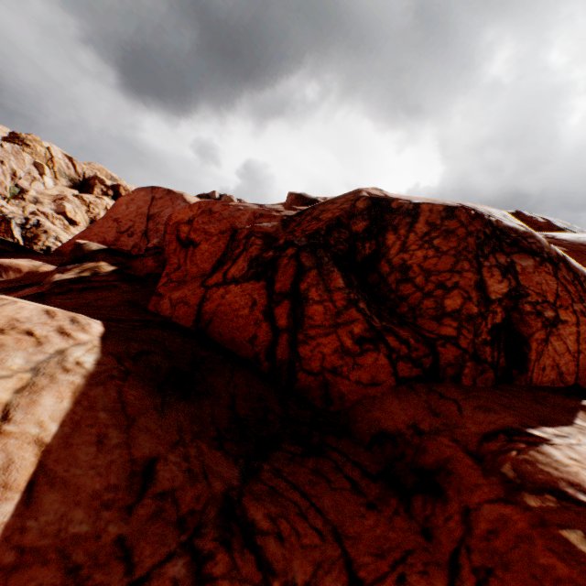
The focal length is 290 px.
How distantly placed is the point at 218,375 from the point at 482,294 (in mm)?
7934

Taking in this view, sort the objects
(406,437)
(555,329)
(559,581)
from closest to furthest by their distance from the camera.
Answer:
(559,581)
(406,437)
(555,329)

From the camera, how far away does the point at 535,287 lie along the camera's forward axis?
29.5 feet

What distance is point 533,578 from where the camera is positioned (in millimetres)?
4309

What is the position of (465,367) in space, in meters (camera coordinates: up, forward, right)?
(-2.08, 8.16, 4.80)

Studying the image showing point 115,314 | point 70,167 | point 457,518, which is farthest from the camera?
point 70,167

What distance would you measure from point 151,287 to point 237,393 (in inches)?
406

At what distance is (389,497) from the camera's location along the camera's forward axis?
6172mm

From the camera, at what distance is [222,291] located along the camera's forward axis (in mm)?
10859

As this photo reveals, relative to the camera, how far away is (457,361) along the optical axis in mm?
8172

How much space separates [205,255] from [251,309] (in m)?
4.04

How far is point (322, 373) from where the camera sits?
8781 millimetres

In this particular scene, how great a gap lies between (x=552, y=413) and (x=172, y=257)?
14950 mm

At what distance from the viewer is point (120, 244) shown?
29.0m

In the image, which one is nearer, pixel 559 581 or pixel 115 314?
pixel 559 581

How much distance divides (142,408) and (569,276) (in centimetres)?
1300

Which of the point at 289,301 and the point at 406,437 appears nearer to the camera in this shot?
the point at 406,437

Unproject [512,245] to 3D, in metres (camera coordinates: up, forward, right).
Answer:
(1.50, 9.34, 6.99)

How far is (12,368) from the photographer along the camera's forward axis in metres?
4.73

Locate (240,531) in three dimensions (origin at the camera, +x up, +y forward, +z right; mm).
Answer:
(-3819, 4691, -843)

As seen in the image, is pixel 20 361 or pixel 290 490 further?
pixel 290 490

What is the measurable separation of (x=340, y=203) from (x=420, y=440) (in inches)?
327

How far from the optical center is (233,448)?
5.78 metres
